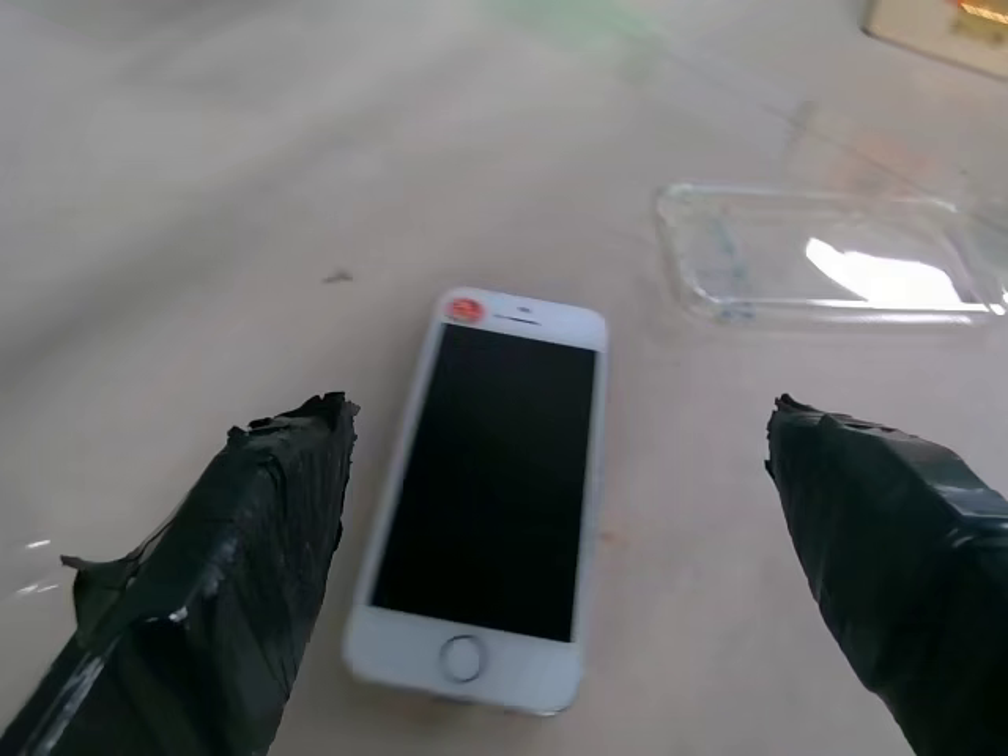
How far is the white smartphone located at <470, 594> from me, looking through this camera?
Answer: 143 mm
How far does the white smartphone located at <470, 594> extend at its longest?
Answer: 112 mm
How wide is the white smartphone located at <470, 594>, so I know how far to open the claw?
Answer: 53 mm
